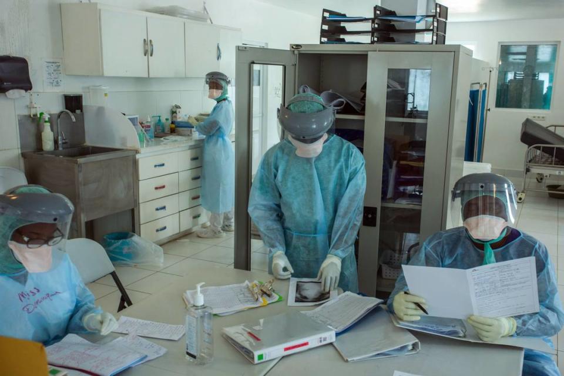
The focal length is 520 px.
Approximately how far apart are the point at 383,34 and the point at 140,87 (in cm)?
274

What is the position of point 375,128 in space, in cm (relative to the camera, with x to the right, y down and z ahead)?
(50, -31, 275)

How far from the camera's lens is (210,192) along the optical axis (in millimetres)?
4898

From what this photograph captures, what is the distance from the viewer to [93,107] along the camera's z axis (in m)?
4.28

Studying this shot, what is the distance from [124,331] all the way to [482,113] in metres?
5.59

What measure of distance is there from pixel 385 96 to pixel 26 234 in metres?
1.88

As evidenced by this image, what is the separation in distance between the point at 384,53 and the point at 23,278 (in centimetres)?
198

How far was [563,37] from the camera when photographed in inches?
301

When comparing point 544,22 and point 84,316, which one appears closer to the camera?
point 84,316

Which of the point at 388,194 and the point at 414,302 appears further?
the point at 388,194

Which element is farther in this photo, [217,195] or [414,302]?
[217,195]

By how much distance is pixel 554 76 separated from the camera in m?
7.73

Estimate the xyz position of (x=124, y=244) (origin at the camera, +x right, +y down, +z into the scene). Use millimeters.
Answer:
(-1254, 452, 4125)

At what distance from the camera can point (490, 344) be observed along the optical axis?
1604 millimetres

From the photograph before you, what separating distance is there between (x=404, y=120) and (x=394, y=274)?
89 centimetres

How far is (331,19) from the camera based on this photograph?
2.88 m

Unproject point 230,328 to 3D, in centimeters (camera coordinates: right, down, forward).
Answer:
(-16, 45, 164)

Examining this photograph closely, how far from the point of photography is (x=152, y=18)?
14.6 feet

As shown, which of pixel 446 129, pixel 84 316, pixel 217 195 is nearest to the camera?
pixel 84 316

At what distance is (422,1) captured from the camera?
3098 millimetres

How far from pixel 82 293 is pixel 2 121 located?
249cm

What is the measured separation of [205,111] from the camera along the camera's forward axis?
5824mm

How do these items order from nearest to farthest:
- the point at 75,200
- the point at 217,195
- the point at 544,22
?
the point at 75,200 → the point at 217,195 → the point at 544,22
